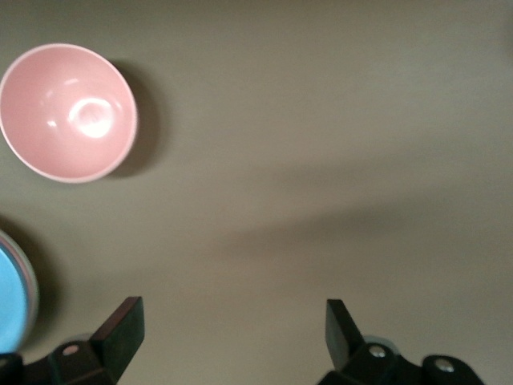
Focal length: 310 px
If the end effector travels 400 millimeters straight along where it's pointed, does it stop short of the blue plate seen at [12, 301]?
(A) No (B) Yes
A
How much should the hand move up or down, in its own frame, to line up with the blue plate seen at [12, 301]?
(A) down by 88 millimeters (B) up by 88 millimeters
A
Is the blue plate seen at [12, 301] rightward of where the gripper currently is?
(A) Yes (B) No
B
